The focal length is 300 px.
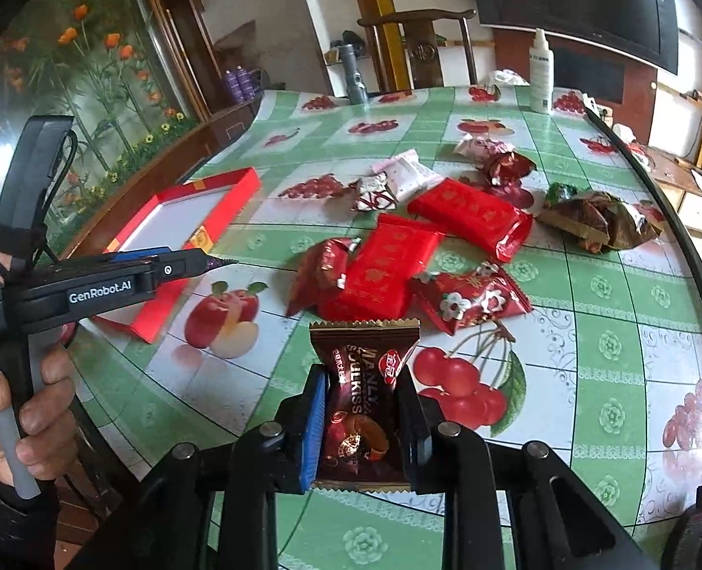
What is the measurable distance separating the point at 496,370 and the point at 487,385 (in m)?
0.011

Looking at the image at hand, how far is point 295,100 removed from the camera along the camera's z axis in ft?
2.121

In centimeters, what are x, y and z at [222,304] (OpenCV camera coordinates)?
(-11.5, 1.7, 25.0)

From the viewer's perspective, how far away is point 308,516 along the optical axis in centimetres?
12.5

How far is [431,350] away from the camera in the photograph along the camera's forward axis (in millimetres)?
176

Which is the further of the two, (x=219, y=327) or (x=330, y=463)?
(x=219, y=327)

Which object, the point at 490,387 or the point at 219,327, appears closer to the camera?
the point at 490,387

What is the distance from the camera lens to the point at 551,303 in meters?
0.172

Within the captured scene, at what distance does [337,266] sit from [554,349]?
159 mm

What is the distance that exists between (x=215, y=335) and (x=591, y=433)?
0.279 metres

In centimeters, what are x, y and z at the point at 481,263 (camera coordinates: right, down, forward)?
(10.0, -1.7, 21.2)

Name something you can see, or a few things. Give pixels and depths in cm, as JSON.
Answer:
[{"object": "brown chocolate packet", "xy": [363, 380], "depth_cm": 10.8}, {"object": "spray bottle", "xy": [541, 71], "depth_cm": 34.5}, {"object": "wooden chair", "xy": [421, 47], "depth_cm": 86.2}, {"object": "red box", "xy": [233, 197], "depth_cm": 33.9}]

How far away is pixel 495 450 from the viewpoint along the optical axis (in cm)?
6.8

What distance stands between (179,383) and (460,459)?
22.4 cm

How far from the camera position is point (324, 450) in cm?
9.1

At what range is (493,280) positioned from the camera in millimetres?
174

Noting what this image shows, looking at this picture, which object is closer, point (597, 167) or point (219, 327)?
point (219, 327)

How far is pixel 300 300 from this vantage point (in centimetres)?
21.8
